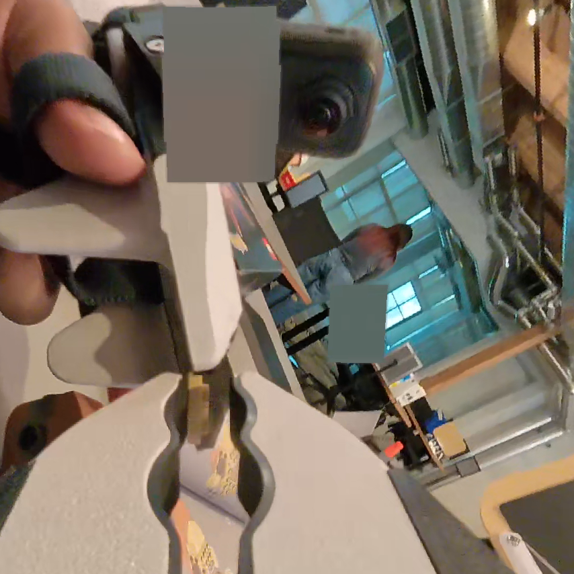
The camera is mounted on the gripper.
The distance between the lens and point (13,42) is 6.7 inches.
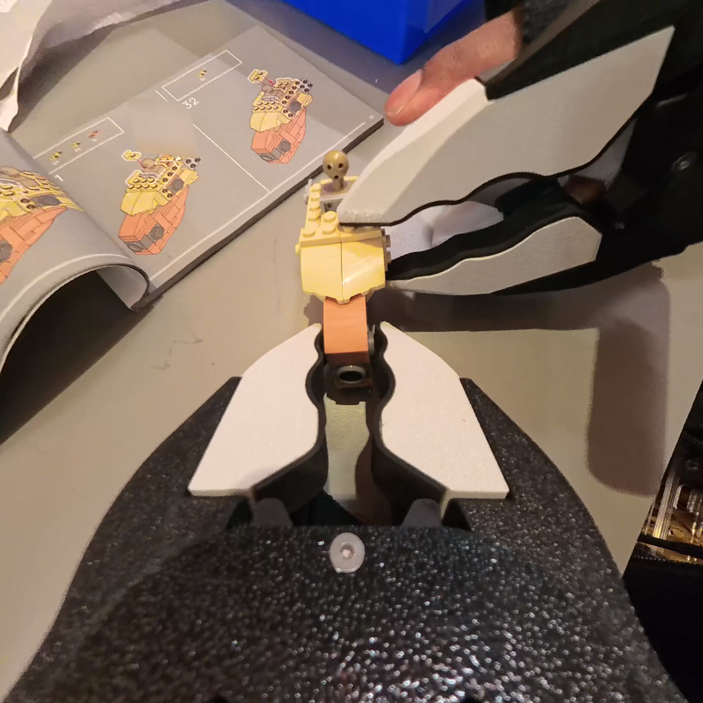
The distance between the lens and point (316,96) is 7.9 inches.
